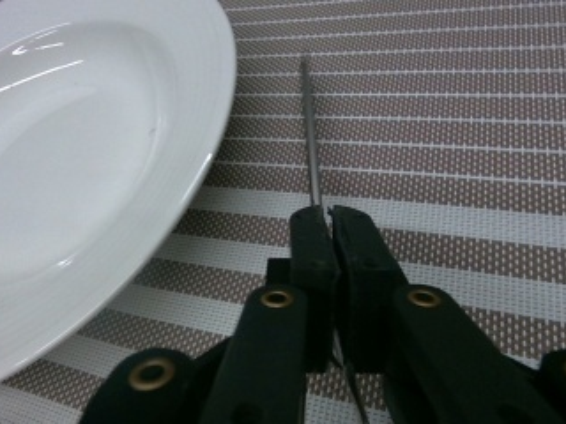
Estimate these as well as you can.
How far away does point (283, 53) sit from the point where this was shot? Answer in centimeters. About 18.9cm from the camera.
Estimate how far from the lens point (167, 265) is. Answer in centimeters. It's roughly 14.9cm from the lens.
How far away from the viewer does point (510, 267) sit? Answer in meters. About 0.116m.
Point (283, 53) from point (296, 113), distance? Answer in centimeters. Around 4.1cm.
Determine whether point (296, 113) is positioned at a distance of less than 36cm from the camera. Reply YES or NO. YES.
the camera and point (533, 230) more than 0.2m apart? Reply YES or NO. NO.
